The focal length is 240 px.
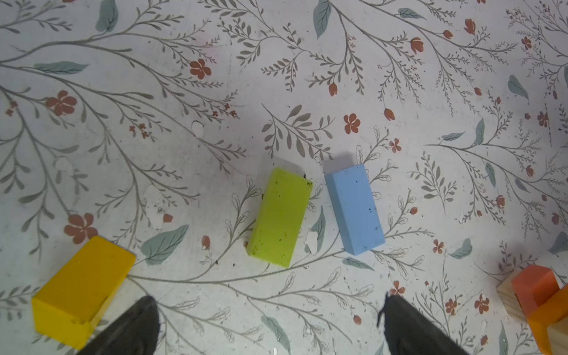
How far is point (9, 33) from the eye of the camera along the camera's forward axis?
143 millimetres

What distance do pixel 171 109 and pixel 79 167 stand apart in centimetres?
6.7

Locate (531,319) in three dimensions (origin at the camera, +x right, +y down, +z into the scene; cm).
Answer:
(19.7, 10.5, 20.2)

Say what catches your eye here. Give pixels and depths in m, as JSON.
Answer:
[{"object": "yellow block", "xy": [81, 289], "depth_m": 0.127}, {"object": "blue block", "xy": [355, 208], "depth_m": 0.185}, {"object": "green block", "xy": [280, 216], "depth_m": 0.168}]

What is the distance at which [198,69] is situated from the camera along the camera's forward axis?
6.86 inches

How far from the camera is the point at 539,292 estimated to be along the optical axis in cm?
21.0

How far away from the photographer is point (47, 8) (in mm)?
150

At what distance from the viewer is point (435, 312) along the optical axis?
0.710 feet

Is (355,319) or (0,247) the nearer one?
(0,247)

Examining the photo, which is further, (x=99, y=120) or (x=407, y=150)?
(x=407, y=150)

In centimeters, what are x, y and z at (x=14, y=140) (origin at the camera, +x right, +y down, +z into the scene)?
(-16.6, -2.1, 14.0)

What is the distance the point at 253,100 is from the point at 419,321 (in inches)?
6.28

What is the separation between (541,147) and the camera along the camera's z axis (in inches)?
10.63

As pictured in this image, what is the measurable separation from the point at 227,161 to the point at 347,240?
4.26 inches

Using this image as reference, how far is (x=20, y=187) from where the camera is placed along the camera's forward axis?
5.49 inches

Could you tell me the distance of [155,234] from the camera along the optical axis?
0.521ft

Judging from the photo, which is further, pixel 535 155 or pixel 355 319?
pixel 535 155

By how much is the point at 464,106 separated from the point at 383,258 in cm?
16.6
